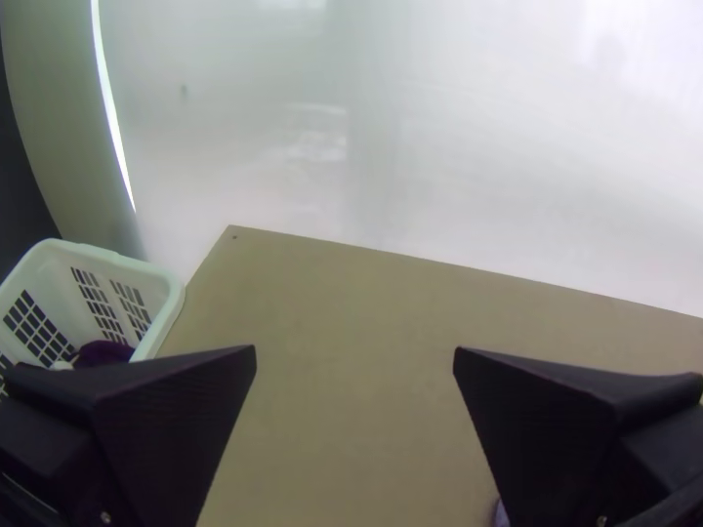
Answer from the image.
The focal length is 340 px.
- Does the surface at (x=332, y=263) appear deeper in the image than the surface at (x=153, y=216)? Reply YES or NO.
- NO.
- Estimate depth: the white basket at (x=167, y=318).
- About 34.8 centimetres.
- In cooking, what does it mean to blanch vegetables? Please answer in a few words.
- Boiling briefly, then cooling quickly
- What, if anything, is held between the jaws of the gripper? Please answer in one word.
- Nothing
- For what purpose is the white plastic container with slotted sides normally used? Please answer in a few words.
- Holding or carrying items
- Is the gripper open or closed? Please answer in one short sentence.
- The gripper is open.
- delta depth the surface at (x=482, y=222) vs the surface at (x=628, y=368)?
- About 20.0 centimetres.
